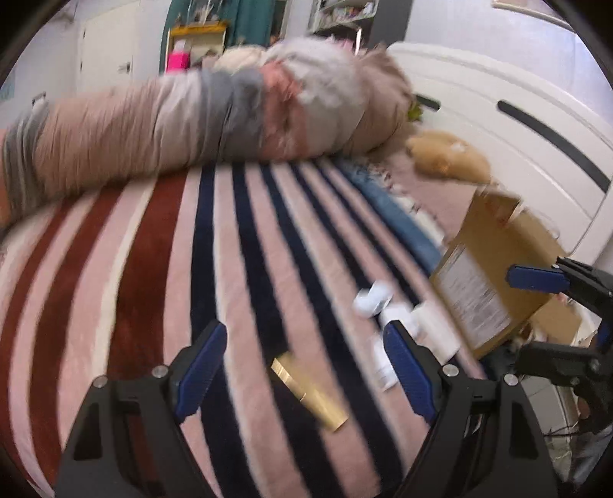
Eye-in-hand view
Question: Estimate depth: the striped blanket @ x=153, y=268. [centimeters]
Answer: 26.8

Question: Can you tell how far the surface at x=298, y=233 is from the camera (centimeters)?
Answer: 37.0

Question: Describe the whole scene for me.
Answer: A bed with a striped cover fills most of the view, with bunched-up bedding toward the back and a white headboard on the right. A yellowish bar-shaped item and several small white objects lie on the bed near an open cardboard box. Dark gripper parts with blue tips show at the bottom, and another set shows at the right edge.

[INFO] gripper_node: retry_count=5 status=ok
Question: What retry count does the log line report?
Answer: The log line reports a retry count of 5.

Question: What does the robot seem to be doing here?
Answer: It seems to be reaching toward small items lying on a bed, perhaps to pick one up.

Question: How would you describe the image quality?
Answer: Somewhat soft and blurry, with bright lighting

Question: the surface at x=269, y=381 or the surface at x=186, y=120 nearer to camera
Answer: surface at x=269, y=381

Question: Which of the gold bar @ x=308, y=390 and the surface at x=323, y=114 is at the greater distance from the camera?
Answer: surface at x=323, y=114

